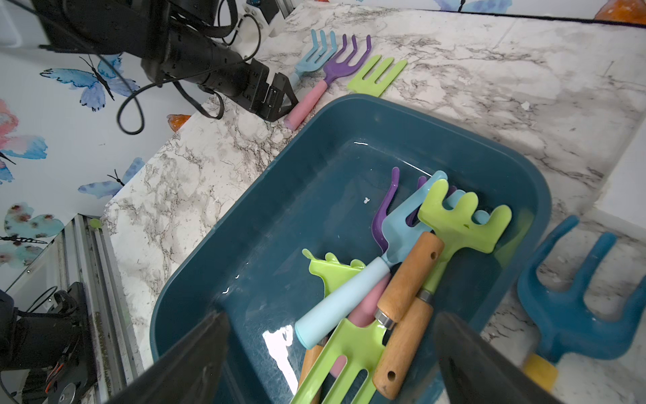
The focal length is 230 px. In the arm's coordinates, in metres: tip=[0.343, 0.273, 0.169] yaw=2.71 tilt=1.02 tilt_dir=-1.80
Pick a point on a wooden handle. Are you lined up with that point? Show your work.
Wooden handle: at (393, 365)
Spot straight below the gripper: (371, 336)
Error right in the picture ≈ 0.015 m
Error up in the picture ≈ -0.019 m
Picture right, in the arm's axes = (cos(yaw), sin(yaw)) = (cos(2.71), sin(2.71)) = (-0.908, 0.418)
Picture up, in the arm's axes = (-sin(yaw), cos(yaw)) = (-0.418, -0.908)
Move = error right * picture right + error up * picture up = 0.015 * (-0.908, 0.418) + (-0.019) * (-0.418, -0.908) = (-0.006, 0.024) m
New position = tip + move = (0.343, 0.273) + (-0.006, 0.024) = (0.337, 0.297) m
Distance to move = sqrt((-0.006)^2 + 0.024^2) = 0.025 m
Lined up (within 0.02 m)? 0.025 >= 0.02, so no
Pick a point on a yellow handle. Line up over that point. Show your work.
Yellow handle: at (539, 369)
Spot straight below the gripper: (371, 336)
Error right in the picture ≈ 0.119 m
Error up in the picture ≈ -0.020 m
Picture right, in the arm's axes = (cos(yaw), sin(yaw)) = (cos(2.71), sin(2.71)) = (-0.908, 0.418)
Picture up, in the arm's axes = (-sin(yaw), cos(yaw)) = (-0.418, -0.908)
Move = error right * picture right + error up * picture up = 0.119 * (-0.908, 0.418) + (-0.020) * (-0.418, -0.908) = (-0.100, 0.068) m
New position = tip + move = (0.343, 0.273) + (-0.100, 0.068) = (0.243, 0.341) m
Distance to move = sqrt((-0.100)^2 + 0.068^2) = 0.121 m
Lined up before moving (within 0.02 m)? 0.121 >= 0.02, so no
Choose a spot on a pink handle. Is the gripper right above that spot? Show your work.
Pink handle: at (306, 104)
Spot straight below the gripper: (371, 336)
Error right in the picture ≈ -0.080 m
Error up in the picture ≈ 0.324 m
Picture right, in the arm's axes = (cos(yaw), sin(yaw)) = (cos(2.71), sin(2.71)) = (-0.908, 0.418)
Picture up, in the arm's axes = (-sin(yaw), cos(yaw)) = (-0.418, -0.908)
Move = error right * picture right + error up * picture up = -0.080 * (-0.908, 0.418) + 0.324 * (-0.418, -0.908) = (-0.063, -0.328) m
New position = tip + move = (0.343, 0.273) + (-0.063, -0.328) = (0.280, -0.055) m
Distance to move = sqrt((-0.063)^2 + (-0.328)^2) = 0.334 m
Lined up (within 0.02 m)? 0.334 >= 0.02, so no
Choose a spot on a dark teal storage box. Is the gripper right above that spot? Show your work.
Dark teal storage box: at (301, 208)
Spot straight below the gripper: (371, 336)
Error right in the picture ≈ -0.085 m
Error up in the picture ≈ 0.145 m
Picture right, in the arm's axes = (cos(yaw), sin(yaw)) = (cos(2.71), sin(2.71)) = (-0.908, 0.418)
Picture up, in the arm's axes = (-sin(yaw), cos(yaw)) = (-0.418, -0.908)
Move = error right * picture right + error up * picture up = -0.085 * (-0.908, 0.418) + 0.145 * (-0.418, -0.908) = (0.017, -0.167) m
New position = tip + move = (0.343, 0.273) + (0.017, -0.167) = (0.360, 0.106) m
Distance to move = sqrt(0.017^2 + (-0.167)^2) = 0.168 m
Lined up (within 0.02 m)? 0.168 >= 0.02, so no
